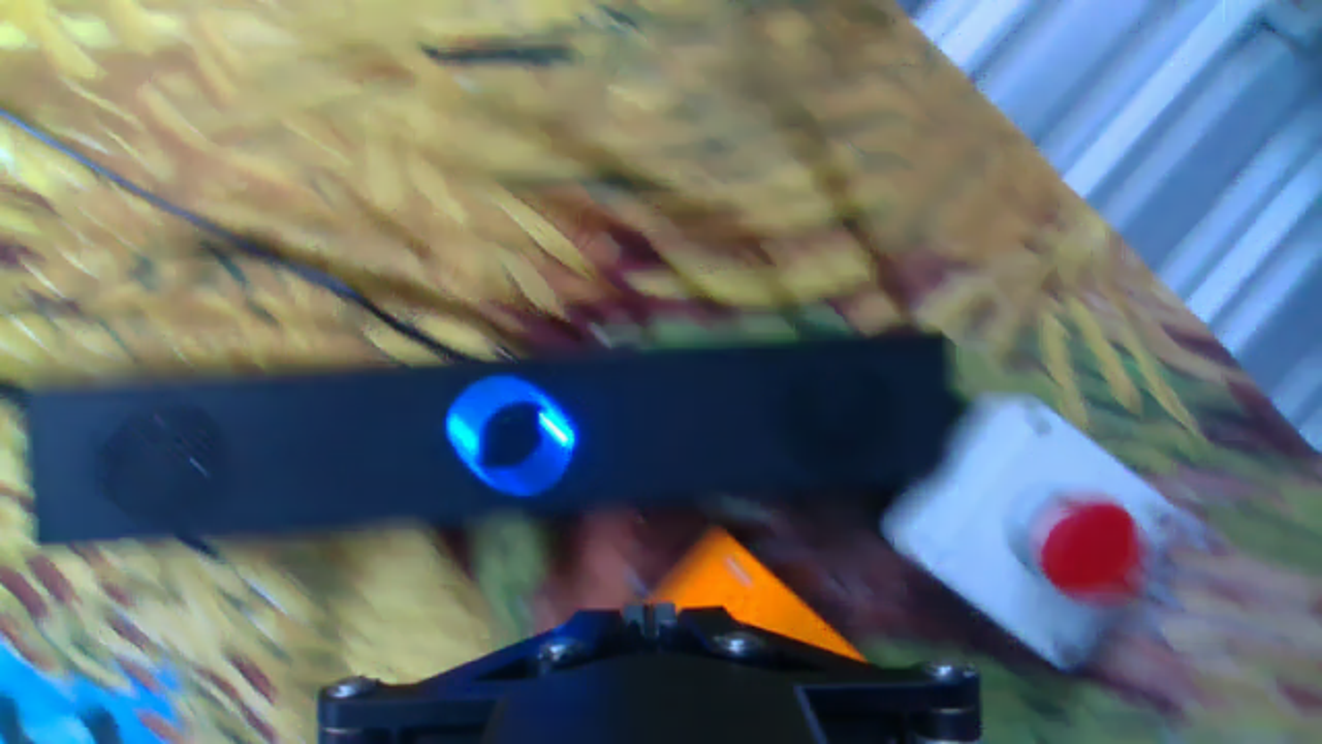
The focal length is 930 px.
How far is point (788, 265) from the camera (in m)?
0.392
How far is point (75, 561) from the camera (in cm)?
36.3
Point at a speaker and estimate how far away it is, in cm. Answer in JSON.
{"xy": [195, 457], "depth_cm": 31.9}
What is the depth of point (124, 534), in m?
0.318
